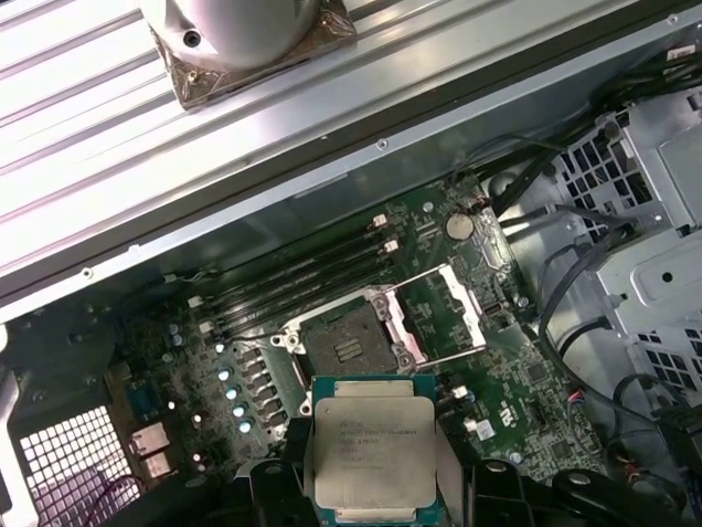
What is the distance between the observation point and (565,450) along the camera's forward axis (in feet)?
1.046

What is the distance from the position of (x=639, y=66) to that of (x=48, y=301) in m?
0.337

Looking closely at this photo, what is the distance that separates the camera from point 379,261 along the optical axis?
1.085ft

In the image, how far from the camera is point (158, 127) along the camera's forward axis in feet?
1.219

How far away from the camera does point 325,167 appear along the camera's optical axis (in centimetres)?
18.8

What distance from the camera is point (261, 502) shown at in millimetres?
99

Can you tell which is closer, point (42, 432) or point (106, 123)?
point (42, 432)

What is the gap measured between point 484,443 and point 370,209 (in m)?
0.193

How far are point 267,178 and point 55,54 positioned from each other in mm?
329

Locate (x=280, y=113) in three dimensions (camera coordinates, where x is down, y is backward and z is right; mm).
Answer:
(-126, -369, -59)

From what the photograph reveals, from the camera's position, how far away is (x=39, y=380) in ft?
0.717

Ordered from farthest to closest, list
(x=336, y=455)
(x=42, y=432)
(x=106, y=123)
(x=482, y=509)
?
(x=106, y=123), (x=42, y=432), (x=336, y=455), (x=482, y=509)

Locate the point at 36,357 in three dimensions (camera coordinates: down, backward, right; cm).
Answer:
(4.7, -21.6, -15.8)

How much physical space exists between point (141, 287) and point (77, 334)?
1.78 inches

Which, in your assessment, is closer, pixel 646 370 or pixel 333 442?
pixel 333 442

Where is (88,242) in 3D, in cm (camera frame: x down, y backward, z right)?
(-0.9, -18.6, -11.3)

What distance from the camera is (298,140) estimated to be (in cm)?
36.6

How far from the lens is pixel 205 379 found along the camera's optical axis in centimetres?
32.7

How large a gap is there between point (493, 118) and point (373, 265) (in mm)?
134

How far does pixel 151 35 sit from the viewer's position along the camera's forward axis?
0.380 metres

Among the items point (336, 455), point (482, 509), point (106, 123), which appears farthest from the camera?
point (106, 123)

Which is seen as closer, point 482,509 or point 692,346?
point 482,509

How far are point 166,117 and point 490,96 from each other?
0.951 ft
